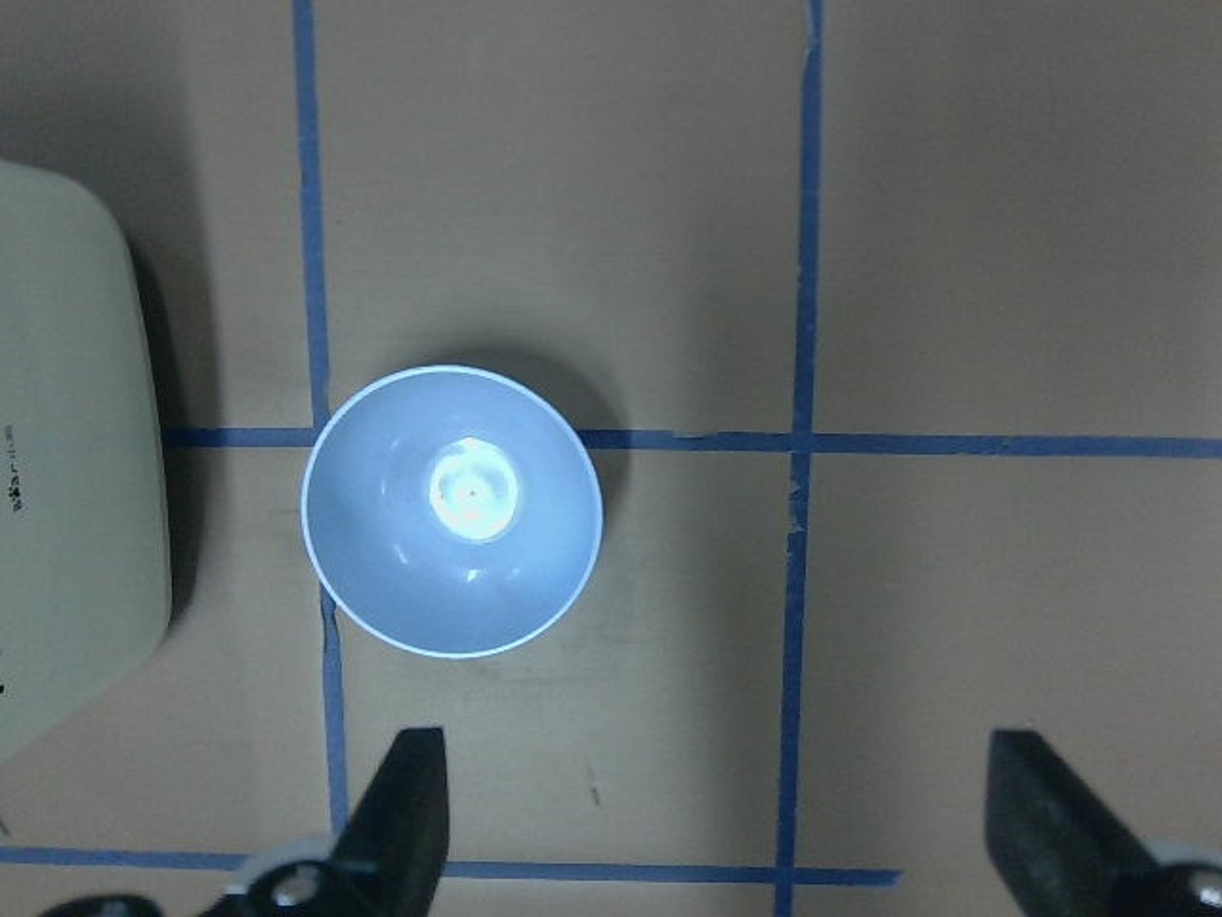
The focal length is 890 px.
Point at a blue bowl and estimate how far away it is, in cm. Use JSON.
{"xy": [451, 501], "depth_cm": 45.6}
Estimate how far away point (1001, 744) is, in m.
0.142
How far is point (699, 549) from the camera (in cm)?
46.2
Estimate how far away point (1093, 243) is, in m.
0.431
